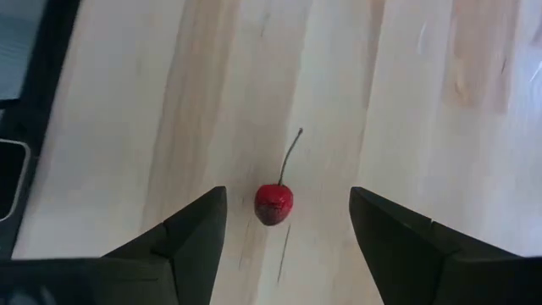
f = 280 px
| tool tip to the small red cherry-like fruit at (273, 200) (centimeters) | 4 |
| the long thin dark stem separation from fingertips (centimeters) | 7 |
